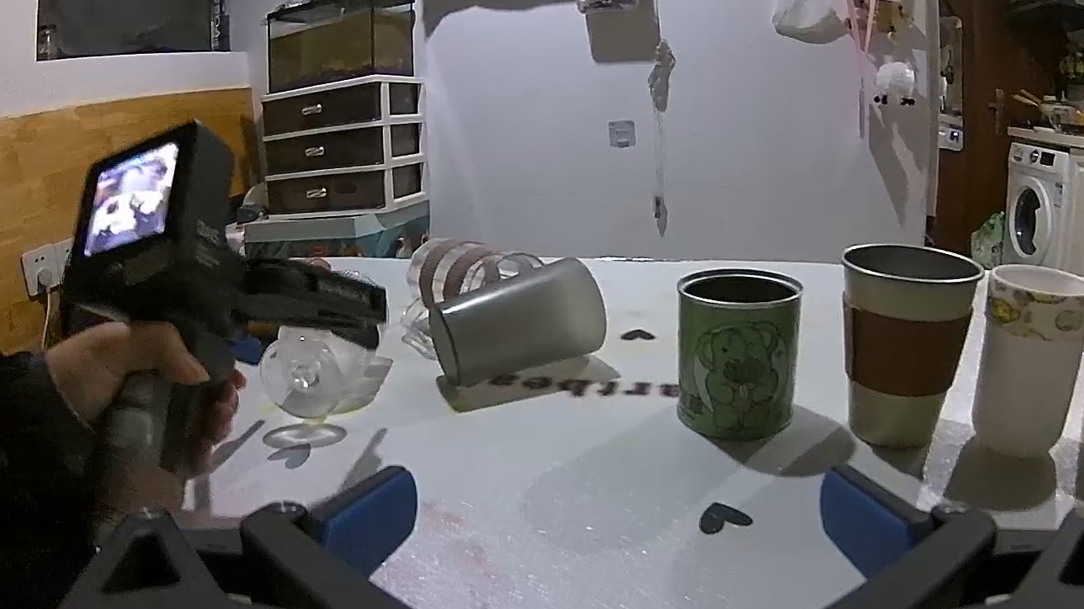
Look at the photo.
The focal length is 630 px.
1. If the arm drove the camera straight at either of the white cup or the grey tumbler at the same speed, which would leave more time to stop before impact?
the grey tumbler
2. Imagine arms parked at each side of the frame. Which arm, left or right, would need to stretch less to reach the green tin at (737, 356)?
right
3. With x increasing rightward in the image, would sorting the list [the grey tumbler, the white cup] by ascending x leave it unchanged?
yes
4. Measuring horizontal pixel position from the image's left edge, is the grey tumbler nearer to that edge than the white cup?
yes
